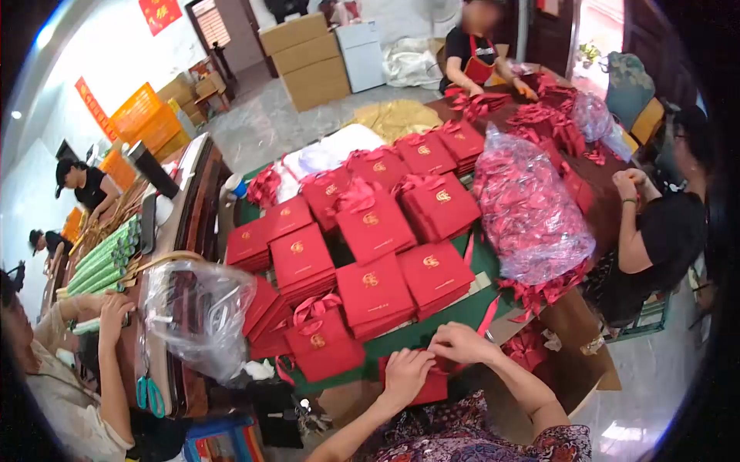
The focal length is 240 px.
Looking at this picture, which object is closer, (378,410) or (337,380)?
(378,410)

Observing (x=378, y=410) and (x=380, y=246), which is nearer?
(x=378, y=410)

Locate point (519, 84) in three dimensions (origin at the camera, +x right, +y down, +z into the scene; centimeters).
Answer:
(81.9, -74.1, 83.8)

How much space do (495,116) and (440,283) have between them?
0.673 meters

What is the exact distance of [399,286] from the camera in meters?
0.497

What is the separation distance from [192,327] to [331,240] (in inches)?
16.70

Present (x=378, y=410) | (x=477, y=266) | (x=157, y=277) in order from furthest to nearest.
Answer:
1. (x=477, y=266)
2. (x=157, y=277)
3. (x=378, y=410)

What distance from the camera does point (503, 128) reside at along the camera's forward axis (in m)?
0.814

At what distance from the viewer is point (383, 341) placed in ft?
1.675

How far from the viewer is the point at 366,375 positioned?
1.529 ft

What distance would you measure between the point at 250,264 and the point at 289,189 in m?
0.303

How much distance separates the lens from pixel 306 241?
60.2 centimetres

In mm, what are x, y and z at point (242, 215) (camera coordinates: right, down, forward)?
(-436, -50, 809)

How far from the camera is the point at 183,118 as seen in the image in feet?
7.299

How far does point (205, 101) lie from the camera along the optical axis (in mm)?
2378

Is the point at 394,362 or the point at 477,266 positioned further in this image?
the point at 477,266

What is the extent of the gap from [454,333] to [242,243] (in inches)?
23.42

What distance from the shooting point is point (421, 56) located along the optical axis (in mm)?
1808

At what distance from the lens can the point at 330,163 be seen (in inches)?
31.31

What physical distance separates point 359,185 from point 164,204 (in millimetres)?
570

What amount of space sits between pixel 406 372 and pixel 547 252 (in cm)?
40.7

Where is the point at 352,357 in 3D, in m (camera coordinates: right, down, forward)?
(-0.017, 0.282, 0.470)

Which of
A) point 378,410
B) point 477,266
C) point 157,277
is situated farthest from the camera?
point 477,266
